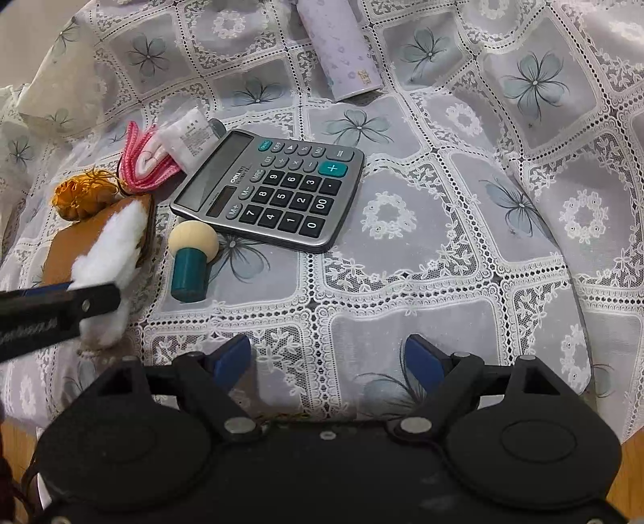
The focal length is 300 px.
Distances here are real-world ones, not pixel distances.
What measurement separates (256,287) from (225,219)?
6.6cm

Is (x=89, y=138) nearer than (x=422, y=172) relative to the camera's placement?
No

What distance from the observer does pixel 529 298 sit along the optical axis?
0.556ft

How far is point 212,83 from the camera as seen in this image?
0.35m

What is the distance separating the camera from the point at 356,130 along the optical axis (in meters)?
0.29

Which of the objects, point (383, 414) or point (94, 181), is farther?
point (94, 181)

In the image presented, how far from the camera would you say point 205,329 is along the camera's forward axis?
0.18 metres

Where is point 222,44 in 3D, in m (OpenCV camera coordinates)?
(-0.140, -0.286, 0.297)

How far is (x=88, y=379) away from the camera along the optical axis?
0.541ft

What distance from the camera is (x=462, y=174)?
225mm

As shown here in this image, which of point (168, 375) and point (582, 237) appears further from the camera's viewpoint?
point (582, 237)

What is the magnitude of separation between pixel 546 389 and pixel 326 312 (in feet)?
0.42

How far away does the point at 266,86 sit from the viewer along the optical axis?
0.36m

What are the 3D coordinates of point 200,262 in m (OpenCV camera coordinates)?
(-0.088, -0.002, 0.192)

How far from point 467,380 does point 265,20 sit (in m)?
0.43

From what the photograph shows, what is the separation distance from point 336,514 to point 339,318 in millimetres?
140

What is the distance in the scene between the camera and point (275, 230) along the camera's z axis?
214 millimetres
